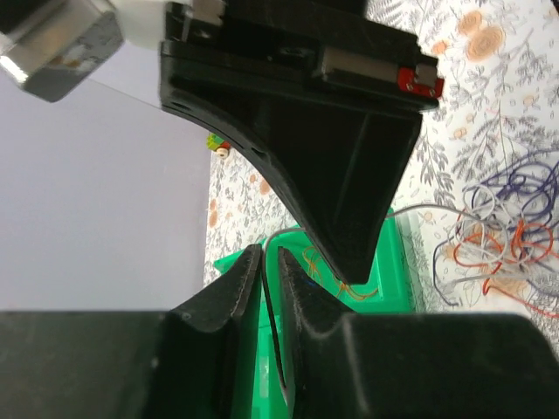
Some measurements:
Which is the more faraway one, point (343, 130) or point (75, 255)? Point (75, 255).
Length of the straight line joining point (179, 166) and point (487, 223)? ~70.2 cm.
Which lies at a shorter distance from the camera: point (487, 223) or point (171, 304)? Point (487, 223).
